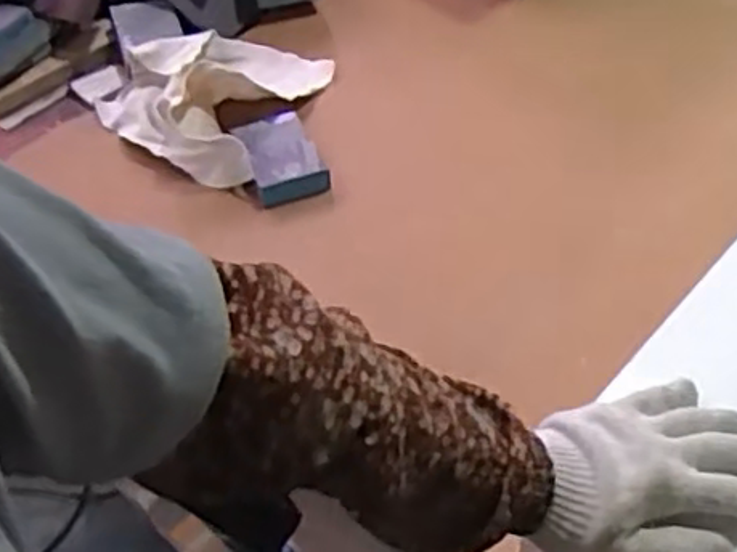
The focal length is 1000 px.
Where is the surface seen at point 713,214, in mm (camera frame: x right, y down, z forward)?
(324, -58, 927)

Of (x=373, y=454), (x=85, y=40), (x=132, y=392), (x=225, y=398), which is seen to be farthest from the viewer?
(x=85, y=40)

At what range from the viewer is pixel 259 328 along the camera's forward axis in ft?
1.468

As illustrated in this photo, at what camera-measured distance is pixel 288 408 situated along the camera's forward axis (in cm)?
44.1

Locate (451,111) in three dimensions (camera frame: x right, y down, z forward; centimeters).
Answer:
(9.2, -18.0, 109.3)

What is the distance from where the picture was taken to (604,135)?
104.5 centimetres

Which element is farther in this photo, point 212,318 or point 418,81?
point 418,81

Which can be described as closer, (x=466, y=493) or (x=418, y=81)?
(x=466, y=493)

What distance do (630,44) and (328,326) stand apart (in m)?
0.786

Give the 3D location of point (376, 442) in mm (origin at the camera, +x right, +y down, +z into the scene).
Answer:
(4, 81, 490)

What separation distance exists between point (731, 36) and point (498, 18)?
10.44 inches

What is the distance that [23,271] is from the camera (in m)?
0.333

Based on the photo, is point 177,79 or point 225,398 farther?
point 177,79

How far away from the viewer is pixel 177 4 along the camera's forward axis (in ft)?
3.866

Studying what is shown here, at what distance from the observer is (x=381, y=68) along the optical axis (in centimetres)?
114.2

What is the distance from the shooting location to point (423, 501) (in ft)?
1.732

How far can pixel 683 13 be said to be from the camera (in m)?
1.172

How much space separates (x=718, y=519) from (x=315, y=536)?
2.147 feet

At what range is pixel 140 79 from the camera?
3.613ft

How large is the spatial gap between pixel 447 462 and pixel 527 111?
63.5 centimetres

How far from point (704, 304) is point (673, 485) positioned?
0.238 meters

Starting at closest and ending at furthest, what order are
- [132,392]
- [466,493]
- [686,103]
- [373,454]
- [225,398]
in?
[132,392]
[225,398]
[373,454]
[466,493]
[686,103]

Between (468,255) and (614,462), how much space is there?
380 mm
